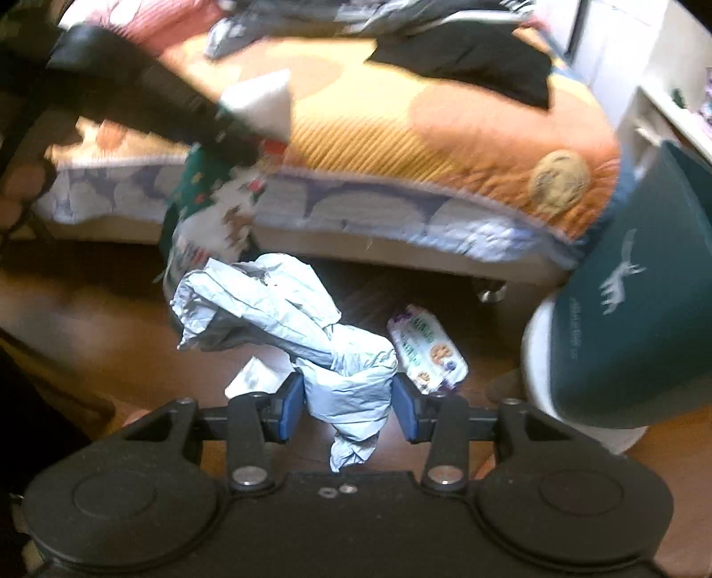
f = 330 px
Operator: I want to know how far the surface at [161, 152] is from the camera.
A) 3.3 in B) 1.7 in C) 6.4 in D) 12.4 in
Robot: D
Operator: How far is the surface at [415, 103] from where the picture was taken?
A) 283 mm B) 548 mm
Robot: A
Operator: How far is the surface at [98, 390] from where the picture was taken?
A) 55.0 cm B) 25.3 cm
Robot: A
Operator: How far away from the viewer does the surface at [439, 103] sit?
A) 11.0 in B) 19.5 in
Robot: A
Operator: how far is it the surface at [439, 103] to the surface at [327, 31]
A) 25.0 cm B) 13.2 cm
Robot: A
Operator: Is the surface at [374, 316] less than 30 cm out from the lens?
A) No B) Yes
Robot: A
